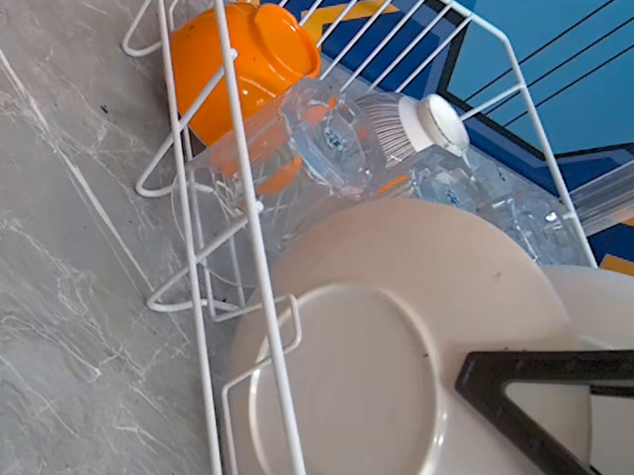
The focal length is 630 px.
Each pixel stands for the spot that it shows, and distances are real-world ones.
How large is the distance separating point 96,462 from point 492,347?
17.7 cm

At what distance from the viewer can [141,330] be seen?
35.0 cm

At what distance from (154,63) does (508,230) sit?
258mm

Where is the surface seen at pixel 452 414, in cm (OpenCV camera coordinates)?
(4.6, 6.4, 27.4)

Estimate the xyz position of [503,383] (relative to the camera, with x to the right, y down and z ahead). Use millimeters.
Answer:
(60, 49, 262)

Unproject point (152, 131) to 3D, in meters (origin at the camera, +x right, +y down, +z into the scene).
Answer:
(-0.111, -0.069, 0.433)

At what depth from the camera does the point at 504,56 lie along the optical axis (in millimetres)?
783

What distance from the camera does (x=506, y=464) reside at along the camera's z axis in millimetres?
264

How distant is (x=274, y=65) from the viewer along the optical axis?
41.8cm

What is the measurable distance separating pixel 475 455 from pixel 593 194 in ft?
2.560

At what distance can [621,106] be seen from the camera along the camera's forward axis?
88.3 centimetres

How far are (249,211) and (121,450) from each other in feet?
0.438

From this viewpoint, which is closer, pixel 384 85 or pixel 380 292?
pixel 380 292

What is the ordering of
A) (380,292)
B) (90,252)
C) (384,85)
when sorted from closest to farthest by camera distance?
(380,292) → (90,252) → (384,85)

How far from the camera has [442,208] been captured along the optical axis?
311mm

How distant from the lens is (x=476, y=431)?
0.270 metres

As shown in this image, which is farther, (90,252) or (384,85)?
(384,85)

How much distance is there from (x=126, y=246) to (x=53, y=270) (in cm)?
5.7

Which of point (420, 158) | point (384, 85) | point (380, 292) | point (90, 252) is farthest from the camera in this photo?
point (384, 85)

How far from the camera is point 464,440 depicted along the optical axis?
270mm

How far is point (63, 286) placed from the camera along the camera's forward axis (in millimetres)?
322

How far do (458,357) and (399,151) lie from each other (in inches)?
10.64

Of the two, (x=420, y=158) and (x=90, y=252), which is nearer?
(x=90, y=252)
